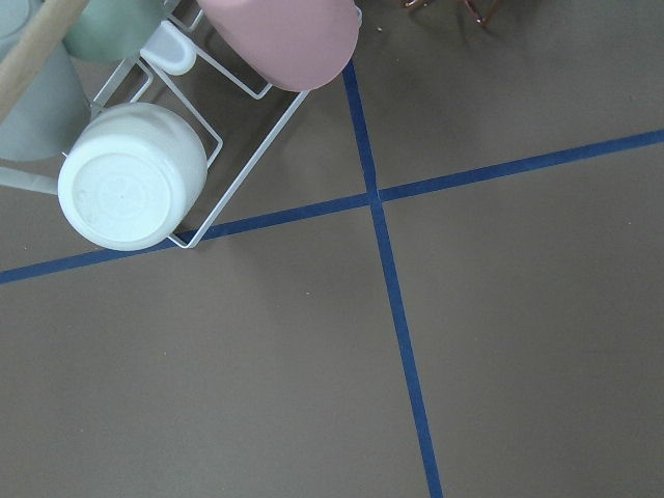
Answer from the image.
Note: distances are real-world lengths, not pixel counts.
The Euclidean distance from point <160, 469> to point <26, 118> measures 28.5 cm.
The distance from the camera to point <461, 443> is 38.0 cm.
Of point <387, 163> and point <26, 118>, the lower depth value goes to point <26, 118>.
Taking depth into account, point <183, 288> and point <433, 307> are 20.0 cm apart.
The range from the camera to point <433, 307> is 37.8 cm.
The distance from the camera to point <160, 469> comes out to 39.6 cm.
